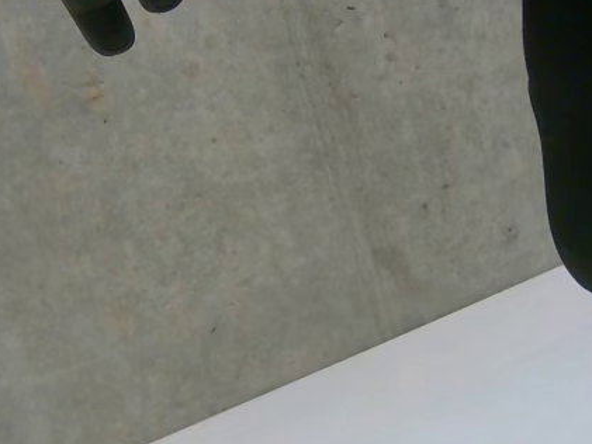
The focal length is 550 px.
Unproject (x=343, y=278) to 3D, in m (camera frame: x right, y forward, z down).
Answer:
(0.062, 0.711, 0.072)

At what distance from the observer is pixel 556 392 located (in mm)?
520

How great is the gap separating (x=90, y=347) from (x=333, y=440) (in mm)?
297

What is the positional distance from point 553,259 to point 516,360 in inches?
9.64

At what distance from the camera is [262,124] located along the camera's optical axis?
66.5 cm

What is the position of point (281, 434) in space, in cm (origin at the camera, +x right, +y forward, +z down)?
(-1.4, 60.2, 22.4)

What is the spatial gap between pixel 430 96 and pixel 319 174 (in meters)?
0.182

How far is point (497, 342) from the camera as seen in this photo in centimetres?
63.6

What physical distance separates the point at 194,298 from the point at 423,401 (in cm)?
28.6

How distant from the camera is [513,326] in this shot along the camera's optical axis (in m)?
0.658

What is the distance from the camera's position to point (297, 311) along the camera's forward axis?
0.703m

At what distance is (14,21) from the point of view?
59.4cm

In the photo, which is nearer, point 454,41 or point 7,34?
point 7,34

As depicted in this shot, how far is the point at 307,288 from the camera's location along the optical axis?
2.303 ft

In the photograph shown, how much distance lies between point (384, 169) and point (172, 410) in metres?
0.393

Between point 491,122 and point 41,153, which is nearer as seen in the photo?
point 41,153

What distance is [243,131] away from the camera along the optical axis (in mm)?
661

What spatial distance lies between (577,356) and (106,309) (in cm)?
51.7

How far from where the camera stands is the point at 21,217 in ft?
2.039

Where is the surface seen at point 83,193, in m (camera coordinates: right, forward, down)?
(-0.237, 0.632, -0.033)

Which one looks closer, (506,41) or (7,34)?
(7,34)
